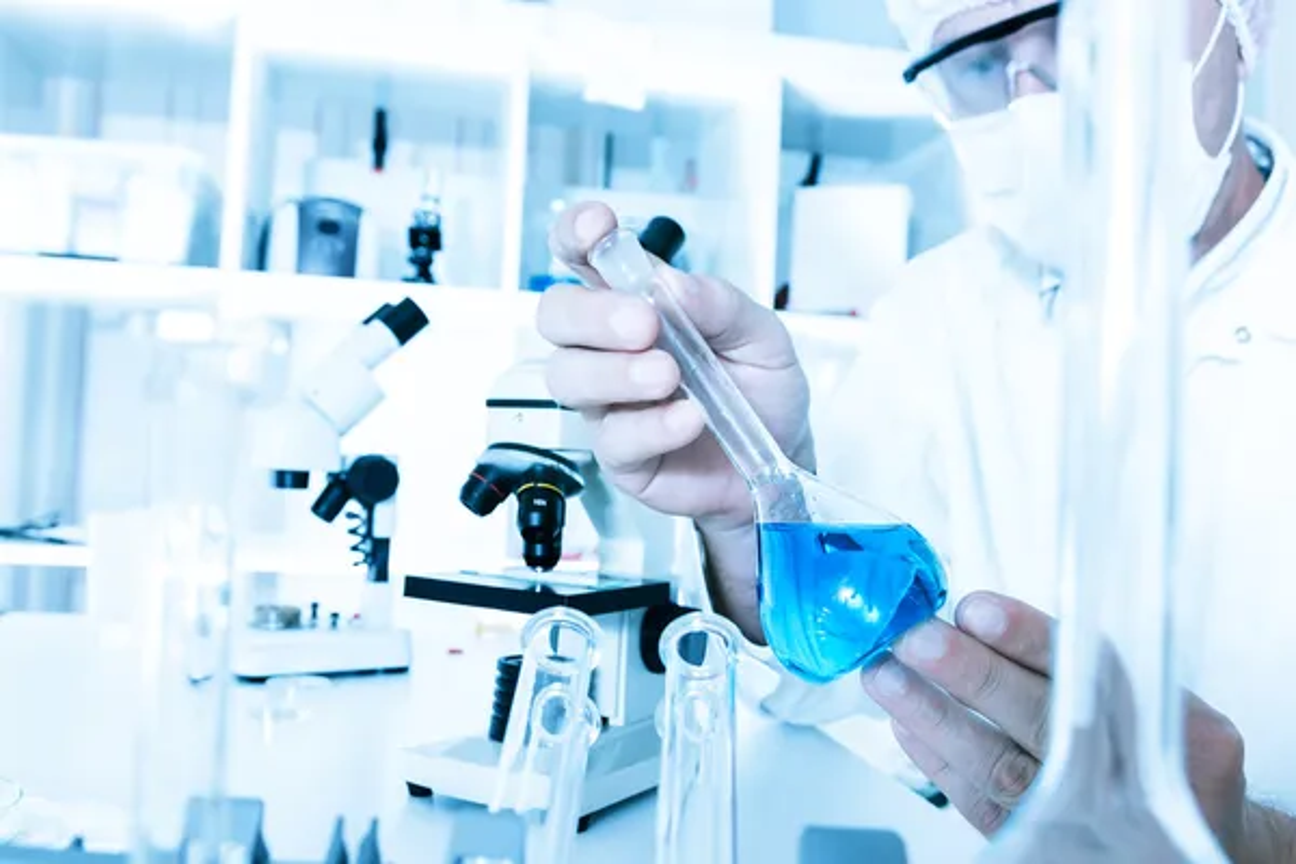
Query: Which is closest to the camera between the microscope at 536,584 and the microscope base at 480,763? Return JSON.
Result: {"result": "microscope base"}
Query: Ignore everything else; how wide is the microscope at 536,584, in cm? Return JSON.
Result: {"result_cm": 17.6}
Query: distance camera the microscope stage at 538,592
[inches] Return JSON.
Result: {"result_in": 34.3}
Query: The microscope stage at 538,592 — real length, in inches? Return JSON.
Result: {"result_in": 6.4}
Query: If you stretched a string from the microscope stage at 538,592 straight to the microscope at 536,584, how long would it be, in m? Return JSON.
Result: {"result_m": 0.057}
